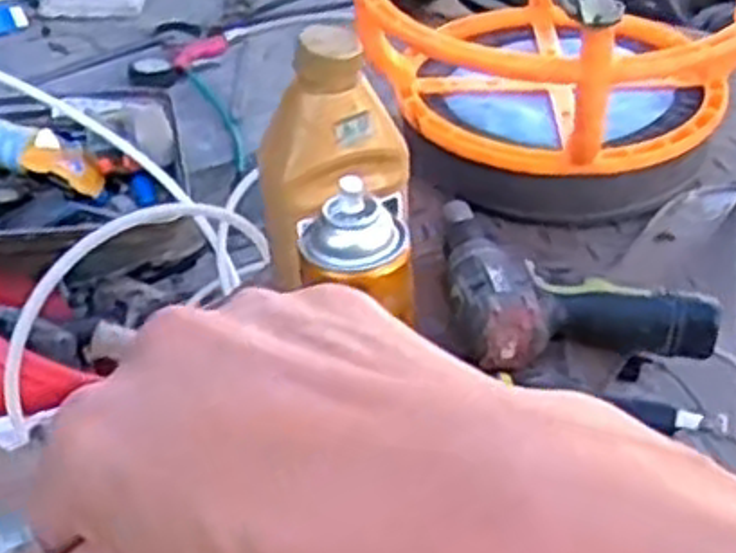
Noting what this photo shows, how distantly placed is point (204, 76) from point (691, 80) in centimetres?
91.5

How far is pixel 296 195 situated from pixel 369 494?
47.1 centimetres

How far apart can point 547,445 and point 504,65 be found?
0.60 m

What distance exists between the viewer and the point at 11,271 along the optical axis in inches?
48.70

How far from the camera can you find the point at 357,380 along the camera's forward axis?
0.23 meters

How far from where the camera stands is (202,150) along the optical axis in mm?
1532

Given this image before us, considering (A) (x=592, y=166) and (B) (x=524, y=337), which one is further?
(A) (x=592, y=166)

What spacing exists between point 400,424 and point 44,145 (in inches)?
48.79

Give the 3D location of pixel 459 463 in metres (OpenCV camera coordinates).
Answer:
(0.017, 0.035, 0.208)

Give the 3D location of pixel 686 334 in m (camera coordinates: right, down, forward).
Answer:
(0.212, 0.038, 0.726)

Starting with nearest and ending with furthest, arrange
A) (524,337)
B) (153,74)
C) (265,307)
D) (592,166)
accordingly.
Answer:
(265,307)
(524,337)
(592,166)
(153,74)

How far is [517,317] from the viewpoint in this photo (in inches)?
27.93

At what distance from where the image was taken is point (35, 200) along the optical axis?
1346 millimetres

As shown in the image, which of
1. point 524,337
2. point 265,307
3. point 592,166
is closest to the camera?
point 265,307

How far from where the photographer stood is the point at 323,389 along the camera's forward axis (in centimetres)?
22.8

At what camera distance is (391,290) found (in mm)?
573

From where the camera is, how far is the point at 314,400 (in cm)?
22.5

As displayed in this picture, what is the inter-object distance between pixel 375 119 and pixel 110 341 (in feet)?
2.25

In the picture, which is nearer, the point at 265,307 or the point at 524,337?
the point at 265,307

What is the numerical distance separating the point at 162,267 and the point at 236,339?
1.26 meters

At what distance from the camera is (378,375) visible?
9.18 inches

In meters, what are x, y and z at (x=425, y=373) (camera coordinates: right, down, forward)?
(0.012, 0.020, 0.233)
